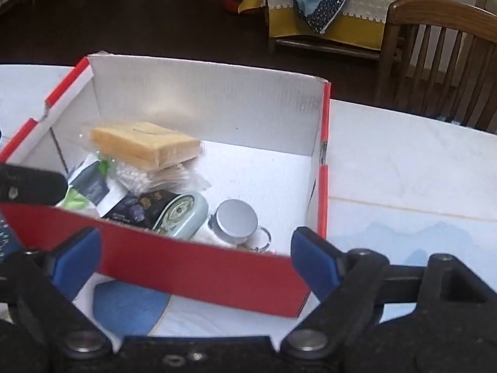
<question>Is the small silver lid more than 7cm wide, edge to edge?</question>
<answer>no</answer>
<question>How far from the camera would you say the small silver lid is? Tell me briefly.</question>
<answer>Estimated at 33.5cm.</answer>
